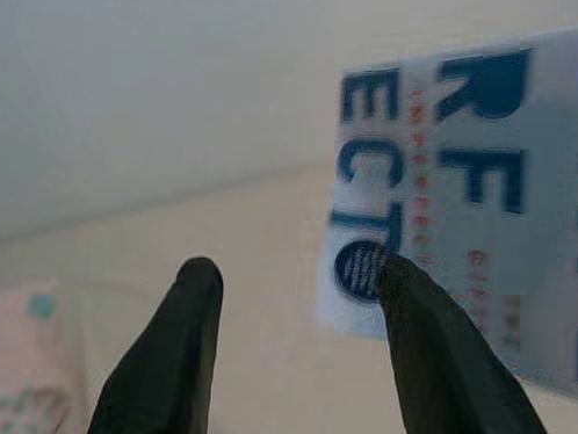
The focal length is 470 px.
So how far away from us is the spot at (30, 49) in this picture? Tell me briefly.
Roughly 771 mm.
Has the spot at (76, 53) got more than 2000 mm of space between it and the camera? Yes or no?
No.
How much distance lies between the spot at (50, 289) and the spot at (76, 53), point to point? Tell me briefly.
Straight line: 420 mm.
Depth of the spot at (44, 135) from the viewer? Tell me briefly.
About 824 mm from the camera.
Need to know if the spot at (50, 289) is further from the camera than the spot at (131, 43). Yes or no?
No.
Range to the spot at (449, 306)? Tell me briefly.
85 mm from the camera.
